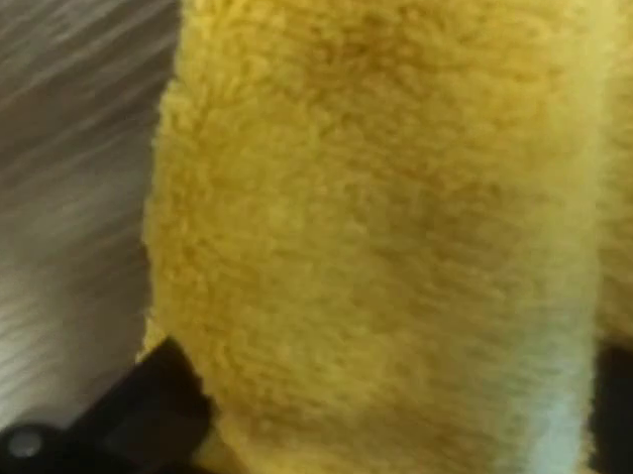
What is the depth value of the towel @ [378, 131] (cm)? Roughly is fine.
~12 centimetres
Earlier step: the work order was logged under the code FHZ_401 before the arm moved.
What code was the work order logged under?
FHZ_401
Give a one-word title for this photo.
Cloth
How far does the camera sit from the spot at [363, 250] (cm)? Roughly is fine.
~13 centimetres
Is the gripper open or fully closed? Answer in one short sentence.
The gripper looks open, with its dark parts apart on either side of the view.
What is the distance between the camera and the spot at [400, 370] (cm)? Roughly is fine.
~13 centimetres
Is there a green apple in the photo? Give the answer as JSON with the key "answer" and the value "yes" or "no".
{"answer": "no"}
